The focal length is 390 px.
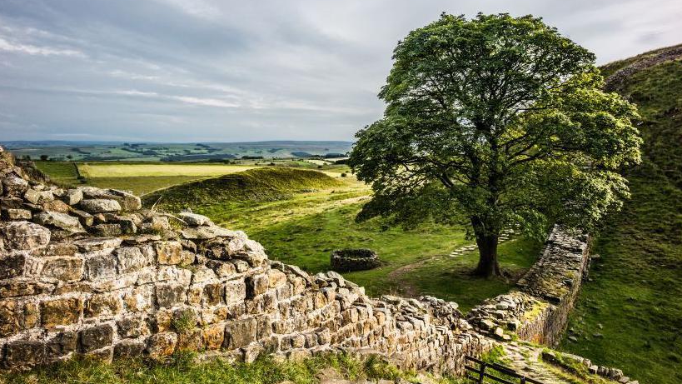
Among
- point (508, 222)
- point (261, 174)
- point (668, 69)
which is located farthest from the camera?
point (261, 174)

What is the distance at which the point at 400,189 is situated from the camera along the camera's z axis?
19.8 metres

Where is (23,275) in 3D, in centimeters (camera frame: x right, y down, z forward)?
(-424, 111, 503)

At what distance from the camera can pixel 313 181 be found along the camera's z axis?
2324 inches

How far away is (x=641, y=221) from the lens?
86.6ft

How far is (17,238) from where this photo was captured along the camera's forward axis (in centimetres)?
502

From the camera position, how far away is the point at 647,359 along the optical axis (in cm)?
1547

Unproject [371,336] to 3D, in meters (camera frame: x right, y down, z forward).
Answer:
(0.74, 3.51, 9.55)

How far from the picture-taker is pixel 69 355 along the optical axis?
522cm

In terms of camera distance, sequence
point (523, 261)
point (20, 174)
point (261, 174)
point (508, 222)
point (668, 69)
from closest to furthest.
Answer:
1. point (20, 174)
2. point (508, 222)
3. point (523, 261)
4. point (668, 69)
5. point (261, 174)

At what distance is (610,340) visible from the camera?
16742mm

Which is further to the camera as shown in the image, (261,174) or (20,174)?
(261,174)

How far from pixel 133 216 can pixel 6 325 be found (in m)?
2.15

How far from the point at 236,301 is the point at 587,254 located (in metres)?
23.4

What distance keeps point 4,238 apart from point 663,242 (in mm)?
30268

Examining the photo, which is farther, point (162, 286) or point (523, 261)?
point (523, 261)

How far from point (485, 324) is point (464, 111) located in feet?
28.4

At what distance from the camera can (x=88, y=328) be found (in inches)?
212

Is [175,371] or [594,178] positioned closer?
[175,371]

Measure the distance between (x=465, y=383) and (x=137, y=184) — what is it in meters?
50.7

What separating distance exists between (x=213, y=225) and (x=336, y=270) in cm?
1644

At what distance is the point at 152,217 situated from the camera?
6.49 m

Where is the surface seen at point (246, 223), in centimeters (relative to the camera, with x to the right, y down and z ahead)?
(-902, 300, 3655)
